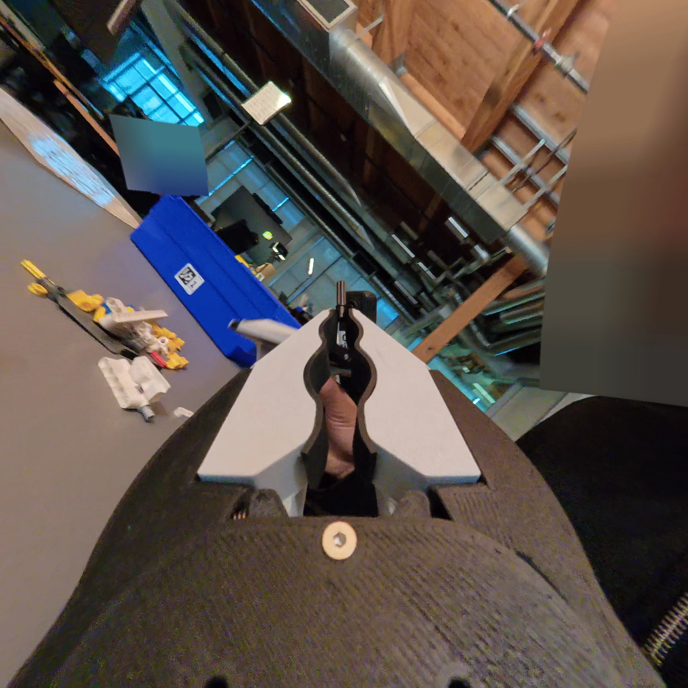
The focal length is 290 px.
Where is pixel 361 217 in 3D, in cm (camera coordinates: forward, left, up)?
(496.9, -29.9, 218.1)

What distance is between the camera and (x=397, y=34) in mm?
2676

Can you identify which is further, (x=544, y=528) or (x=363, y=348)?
(x=363, y=348)

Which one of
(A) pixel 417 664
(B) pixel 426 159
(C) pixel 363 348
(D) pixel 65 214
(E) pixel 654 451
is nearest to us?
(A) pixel 417 664

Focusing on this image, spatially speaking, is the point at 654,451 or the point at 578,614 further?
the point at 654,451

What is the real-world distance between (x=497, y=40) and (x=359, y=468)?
11.387 ft

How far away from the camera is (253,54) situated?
4.457m

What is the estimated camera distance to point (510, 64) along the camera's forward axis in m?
1.989

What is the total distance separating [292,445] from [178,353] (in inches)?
10.38

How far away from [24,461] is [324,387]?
20.1cm

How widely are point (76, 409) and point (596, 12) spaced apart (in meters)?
3.145

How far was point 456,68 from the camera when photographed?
8.725ft

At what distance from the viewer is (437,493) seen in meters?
0.061

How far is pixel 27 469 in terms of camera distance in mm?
107

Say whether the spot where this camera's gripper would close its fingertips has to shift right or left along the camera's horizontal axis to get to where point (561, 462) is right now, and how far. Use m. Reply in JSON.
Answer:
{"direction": "right", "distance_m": 0.193}

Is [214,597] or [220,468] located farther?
[220,468]

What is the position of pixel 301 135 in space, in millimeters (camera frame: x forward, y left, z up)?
(4677, 688, 3371)

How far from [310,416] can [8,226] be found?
0.290m

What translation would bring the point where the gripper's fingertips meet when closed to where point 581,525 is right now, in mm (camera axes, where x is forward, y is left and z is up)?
(54, -170, -144)

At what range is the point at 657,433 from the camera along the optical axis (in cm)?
22.8

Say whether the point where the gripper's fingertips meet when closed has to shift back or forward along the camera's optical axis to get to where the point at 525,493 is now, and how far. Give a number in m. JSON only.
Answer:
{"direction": "back", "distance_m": 0.091}

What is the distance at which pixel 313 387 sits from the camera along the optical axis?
9.3 cm

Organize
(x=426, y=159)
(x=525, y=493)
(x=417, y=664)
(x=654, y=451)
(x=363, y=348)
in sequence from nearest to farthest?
(x=417, y=664)
(x=525, y=493)
(x=363, y=348)
(x=654, y=451)
(x=426, y=159)

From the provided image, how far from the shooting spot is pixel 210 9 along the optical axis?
4.407 meters

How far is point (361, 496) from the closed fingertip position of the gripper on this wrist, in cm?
20.9

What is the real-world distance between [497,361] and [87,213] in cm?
462.2

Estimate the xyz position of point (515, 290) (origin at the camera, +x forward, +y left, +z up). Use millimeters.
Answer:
(2771, -1646, 518)
